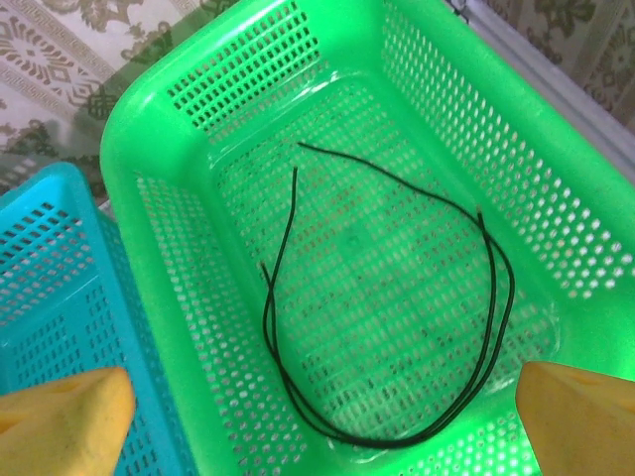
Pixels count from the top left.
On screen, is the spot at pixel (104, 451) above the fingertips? No.
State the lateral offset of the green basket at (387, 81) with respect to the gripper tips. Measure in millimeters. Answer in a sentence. The sideways correction needed to align the end effector with the green basket at (387, 81) is 60 millimeters to the right.
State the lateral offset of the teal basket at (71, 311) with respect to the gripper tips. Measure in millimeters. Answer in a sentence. The sideways correction needed to align the end effector with the teal basket at (71, 311) is 250 millimeters to the left.
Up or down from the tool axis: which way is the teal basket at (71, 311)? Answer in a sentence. In the gripper's own frame, pointing straight at the teal basket at (71, 311) requires the gripper to move down.
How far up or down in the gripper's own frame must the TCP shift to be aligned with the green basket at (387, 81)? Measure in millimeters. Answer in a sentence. The up/down move of the end effector in its own frame that lines it up with the green basket at (387, 81) is 52 millimeters up.
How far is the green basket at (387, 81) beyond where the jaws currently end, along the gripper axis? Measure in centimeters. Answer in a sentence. The approach-axis offset between the TCP and the green basket at (387, 81) is 29.7 centimeters.
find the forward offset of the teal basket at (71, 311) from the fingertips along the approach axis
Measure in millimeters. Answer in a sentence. Measured along the approach axis, the fingertips are short of the teal basket at (71, 311) by 252 millimeters.
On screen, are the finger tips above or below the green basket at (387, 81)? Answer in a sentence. In the photo, the finger tips are below the green basket at (387, 81).
